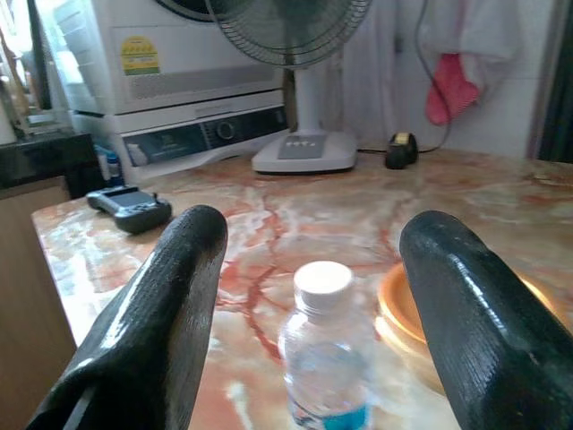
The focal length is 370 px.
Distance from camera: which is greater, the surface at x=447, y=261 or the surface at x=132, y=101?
The surface at x=132, y=101
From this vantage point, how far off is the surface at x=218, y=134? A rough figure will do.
102 cm
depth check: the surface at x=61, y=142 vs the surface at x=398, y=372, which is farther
The surface at x=61, y=142
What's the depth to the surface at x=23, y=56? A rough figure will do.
86 cm
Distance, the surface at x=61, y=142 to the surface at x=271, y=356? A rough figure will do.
84 cm
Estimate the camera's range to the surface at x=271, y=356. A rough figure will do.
30 cm
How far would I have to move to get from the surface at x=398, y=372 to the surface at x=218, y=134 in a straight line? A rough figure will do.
87 cm
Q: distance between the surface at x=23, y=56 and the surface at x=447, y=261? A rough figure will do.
109 cm
